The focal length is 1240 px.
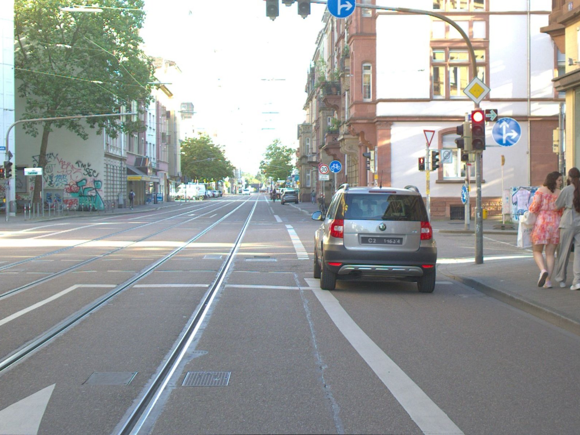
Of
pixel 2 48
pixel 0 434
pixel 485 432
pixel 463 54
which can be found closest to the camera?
pixel 0 434

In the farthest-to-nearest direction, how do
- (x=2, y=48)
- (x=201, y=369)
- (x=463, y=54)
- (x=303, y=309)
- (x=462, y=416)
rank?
(x=2, y=48) > (x=463, y=54) > (x=303, y=309) > (x=201, y=369) > (x=462, y=416)

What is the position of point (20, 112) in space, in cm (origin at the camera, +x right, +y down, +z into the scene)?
(-1697, -656, 7828)

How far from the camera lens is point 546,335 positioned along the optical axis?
46.2ft

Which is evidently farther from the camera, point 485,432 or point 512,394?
point 512,394

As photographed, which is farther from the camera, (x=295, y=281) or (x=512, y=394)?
(x=295, y=281)

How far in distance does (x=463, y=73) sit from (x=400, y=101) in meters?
3.30

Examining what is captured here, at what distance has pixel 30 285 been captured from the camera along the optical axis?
62.5 feet

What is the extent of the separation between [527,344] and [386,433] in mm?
5871

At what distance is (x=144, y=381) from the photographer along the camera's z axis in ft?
31.4

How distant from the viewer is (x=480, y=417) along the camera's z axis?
27.1 feet

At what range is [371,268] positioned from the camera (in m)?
18.6

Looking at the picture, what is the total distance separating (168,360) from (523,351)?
3.72 meters

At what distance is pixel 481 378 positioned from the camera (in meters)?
10.3

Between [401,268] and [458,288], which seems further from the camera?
[458,288]

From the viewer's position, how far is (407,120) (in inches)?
2287

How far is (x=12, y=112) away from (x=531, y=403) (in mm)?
71516

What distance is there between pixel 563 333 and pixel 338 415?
6825 millimetres

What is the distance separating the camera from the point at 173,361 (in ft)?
36.5

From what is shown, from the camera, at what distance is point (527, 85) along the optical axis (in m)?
58.1

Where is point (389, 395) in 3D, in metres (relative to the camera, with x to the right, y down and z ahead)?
(0.73, 1.30, 9.15)

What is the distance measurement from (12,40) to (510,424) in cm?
7272

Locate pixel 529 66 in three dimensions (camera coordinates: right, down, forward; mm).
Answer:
(11196, -7033, 58079)
